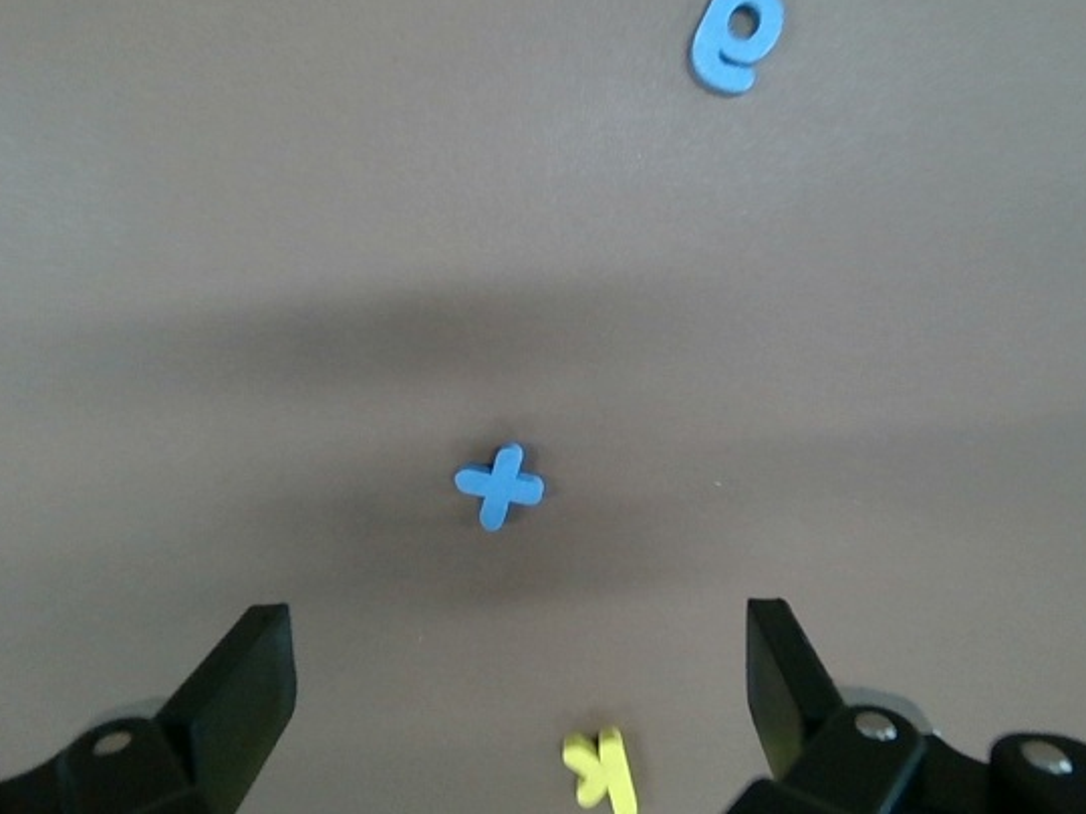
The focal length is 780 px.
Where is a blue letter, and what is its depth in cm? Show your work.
Location: (724, 57)
Edges: (702, 19), (767, 51)
Apparent size = √((767 - 702)² + (51 - 19)²) = 72 px
True size ≈ 2.3 cm
Depth = focal length × true size / apparent size = 780 × 2.3 / 72 = 24.9 cm
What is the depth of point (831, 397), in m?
0.268
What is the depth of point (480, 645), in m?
0.283
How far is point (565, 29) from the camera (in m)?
0.251
